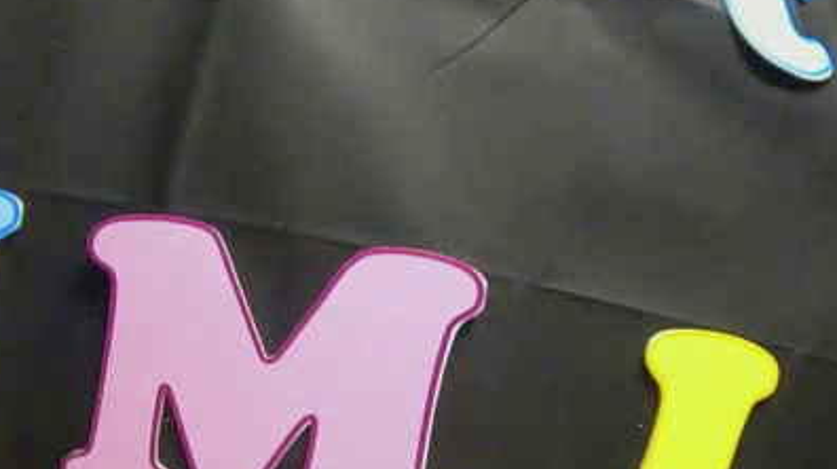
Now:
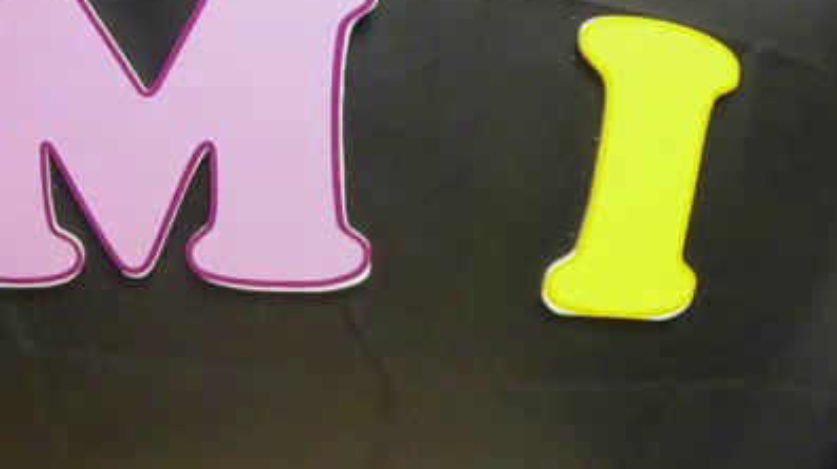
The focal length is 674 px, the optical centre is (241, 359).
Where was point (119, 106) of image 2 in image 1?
[240, 367]
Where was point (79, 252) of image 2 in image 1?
out of view
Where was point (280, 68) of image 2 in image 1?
[388, 359]
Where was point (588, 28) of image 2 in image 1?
[656, 341]
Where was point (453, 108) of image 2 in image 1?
[530, 407]
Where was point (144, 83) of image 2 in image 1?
[267, 351]
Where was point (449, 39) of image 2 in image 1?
[536, 343]
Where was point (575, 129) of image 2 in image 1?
[630, 433]
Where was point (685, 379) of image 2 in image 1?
out of view
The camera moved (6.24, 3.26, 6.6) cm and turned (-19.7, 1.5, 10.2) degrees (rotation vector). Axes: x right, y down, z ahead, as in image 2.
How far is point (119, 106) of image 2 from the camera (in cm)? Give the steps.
In image 1: (240, 367)
Lens distortion: too large to triangulate
Depth by eye ≈ 48.4 cm
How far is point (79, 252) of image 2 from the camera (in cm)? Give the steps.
In image 1: out of view, so can't triangulate
Depth by eye ≈ 55.0 cm
